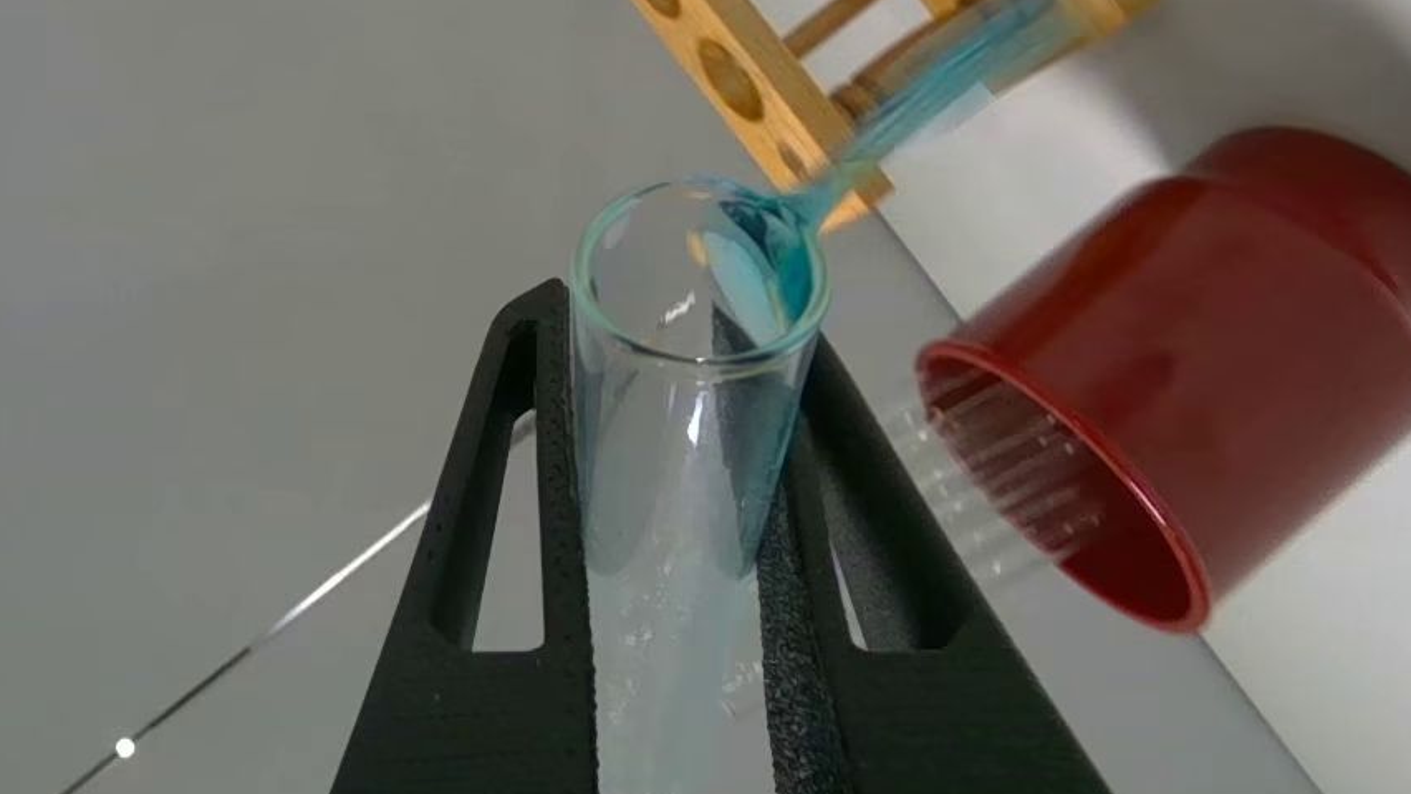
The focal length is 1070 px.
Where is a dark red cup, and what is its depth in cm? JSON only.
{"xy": [1234, 332], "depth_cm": 20.6}
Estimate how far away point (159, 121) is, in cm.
43.3
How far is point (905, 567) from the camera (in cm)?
9.0
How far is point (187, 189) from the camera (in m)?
0.434
